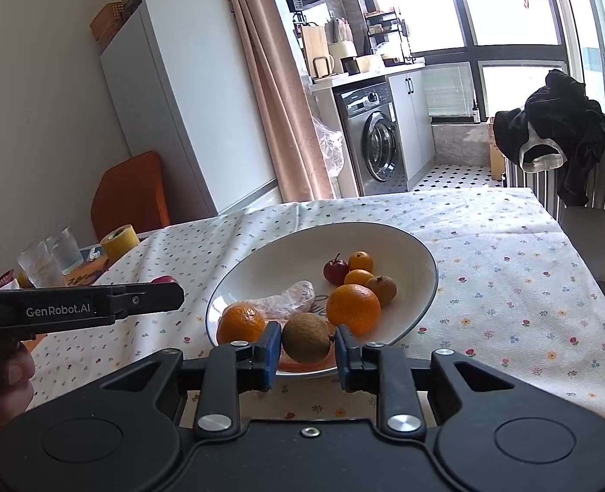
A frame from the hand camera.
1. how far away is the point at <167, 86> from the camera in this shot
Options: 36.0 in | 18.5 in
36.0 in
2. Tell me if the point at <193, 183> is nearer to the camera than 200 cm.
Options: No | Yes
Yes
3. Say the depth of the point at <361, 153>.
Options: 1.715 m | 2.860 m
1.715 m
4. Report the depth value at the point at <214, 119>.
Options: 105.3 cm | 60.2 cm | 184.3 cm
105.3 cm
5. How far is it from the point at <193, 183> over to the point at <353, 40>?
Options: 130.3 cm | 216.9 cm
216.9 cm
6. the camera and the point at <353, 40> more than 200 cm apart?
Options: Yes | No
Yes
